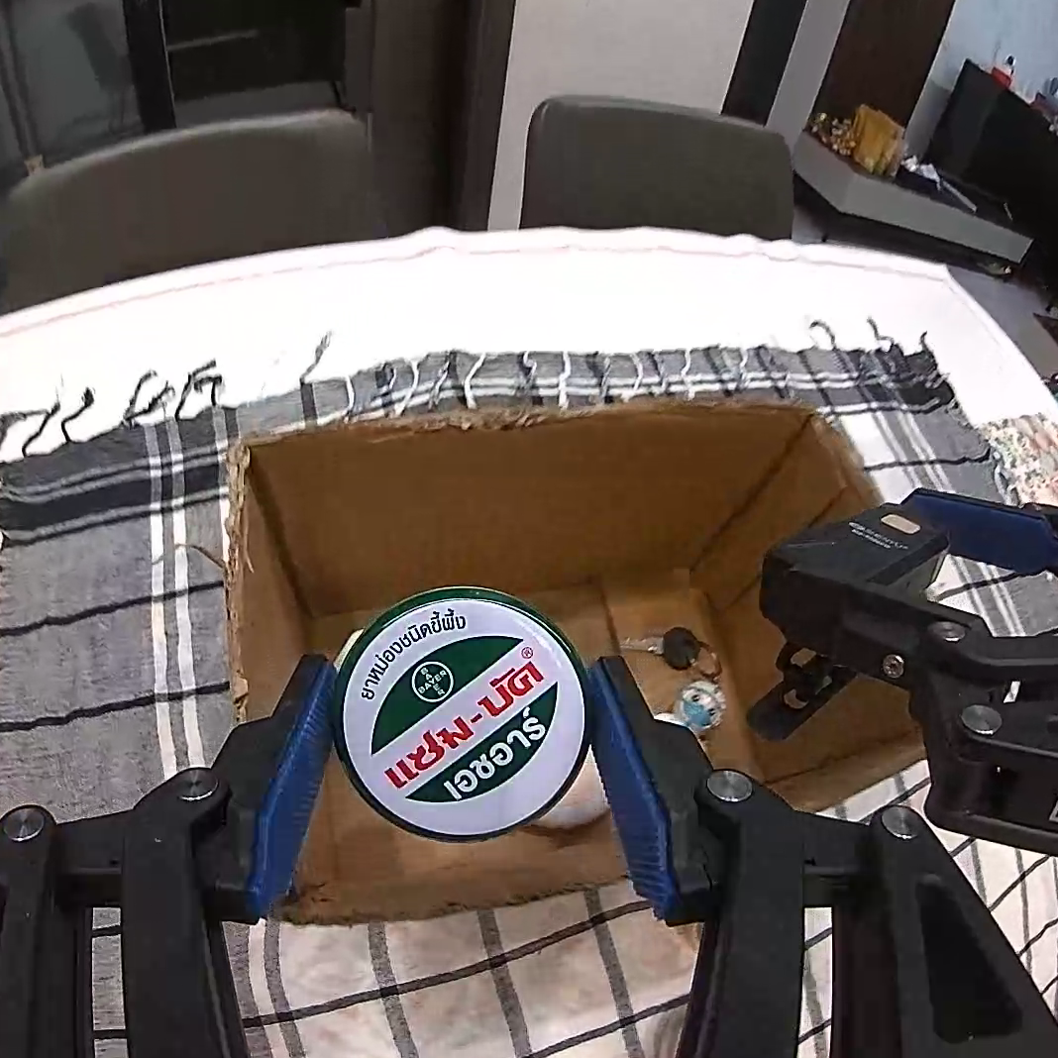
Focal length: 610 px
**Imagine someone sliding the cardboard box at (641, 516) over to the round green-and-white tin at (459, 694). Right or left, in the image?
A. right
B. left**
B. left

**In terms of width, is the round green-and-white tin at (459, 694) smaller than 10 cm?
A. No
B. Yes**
B. Yes

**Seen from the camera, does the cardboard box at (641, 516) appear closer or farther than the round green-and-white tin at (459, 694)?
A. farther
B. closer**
A. farther

